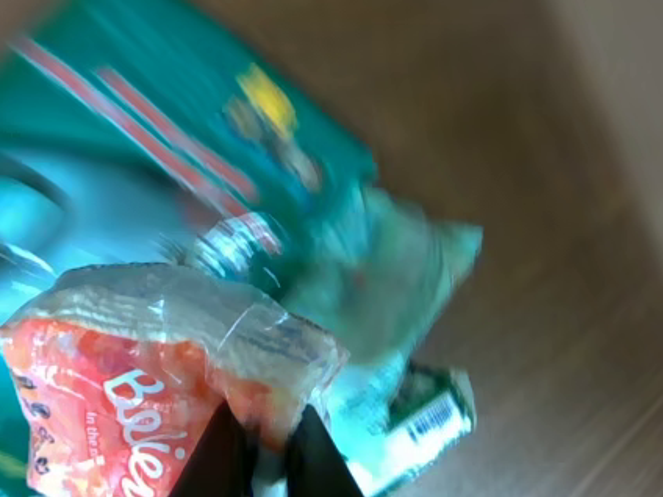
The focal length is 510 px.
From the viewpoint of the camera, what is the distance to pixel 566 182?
32.3 cm

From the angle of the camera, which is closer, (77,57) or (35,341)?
(35,341)

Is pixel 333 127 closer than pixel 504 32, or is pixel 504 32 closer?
pixel 333 127

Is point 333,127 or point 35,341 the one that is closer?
point 35,341

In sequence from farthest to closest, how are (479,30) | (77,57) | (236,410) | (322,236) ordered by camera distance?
(479,30) → (322,236) → (77,57) → (236,410)

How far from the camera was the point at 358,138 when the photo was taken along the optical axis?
258 mm

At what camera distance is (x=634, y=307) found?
0.34 m

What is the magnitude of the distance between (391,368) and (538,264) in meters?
0.14

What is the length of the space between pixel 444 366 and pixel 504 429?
0.173 ft

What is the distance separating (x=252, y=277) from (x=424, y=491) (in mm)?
146

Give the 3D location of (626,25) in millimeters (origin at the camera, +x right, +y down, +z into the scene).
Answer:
(174, -134, 324)

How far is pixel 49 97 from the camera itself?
176mm

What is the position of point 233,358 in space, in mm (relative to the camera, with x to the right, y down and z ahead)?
(-17, 19, 86)

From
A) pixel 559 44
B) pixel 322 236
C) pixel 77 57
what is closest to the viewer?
pixel 77 57

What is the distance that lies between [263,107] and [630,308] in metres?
0.27

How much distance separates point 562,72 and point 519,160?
6.9 centimetres

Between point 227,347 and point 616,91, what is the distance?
1.115 feet

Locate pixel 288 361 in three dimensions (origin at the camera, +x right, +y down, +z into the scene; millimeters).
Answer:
(-8, 19, 86)

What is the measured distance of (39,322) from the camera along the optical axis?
10.0cm

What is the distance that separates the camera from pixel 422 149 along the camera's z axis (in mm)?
276

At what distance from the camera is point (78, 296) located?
0.326 feet

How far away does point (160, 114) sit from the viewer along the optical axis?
19.5cm

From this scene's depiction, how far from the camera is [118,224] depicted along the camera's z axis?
0.18 metres
